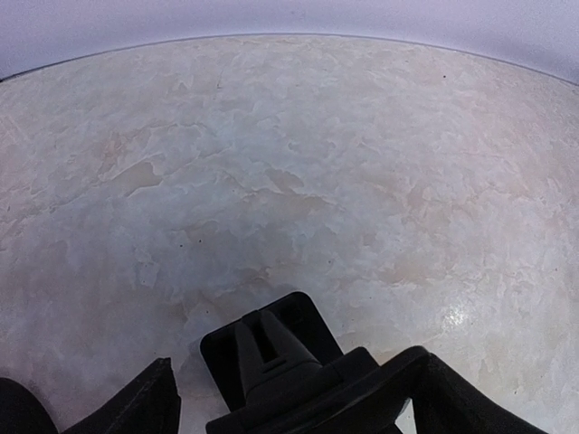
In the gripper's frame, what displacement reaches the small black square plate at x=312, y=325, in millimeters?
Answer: Move the gripper 11 mm right, 42 mm down and 64 mm forward.
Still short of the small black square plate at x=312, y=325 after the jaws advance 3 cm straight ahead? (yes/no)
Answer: Yes.
